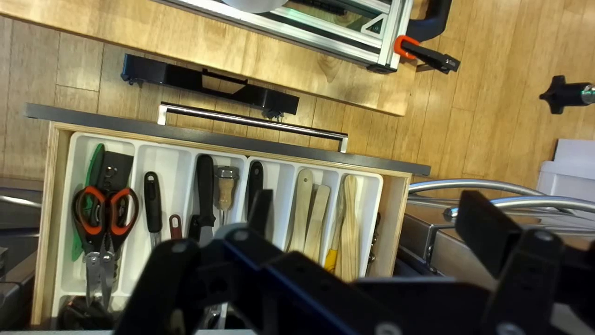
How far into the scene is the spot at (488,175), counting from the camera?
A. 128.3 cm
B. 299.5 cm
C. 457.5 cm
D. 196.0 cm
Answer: D.
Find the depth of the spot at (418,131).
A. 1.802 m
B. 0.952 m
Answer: A.
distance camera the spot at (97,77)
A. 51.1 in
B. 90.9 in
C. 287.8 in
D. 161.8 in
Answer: A.
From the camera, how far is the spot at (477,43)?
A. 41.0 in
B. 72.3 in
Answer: B.
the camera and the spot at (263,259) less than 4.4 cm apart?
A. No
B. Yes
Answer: A.
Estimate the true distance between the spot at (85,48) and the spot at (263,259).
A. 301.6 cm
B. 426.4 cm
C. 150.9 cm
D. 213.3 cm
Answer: C.
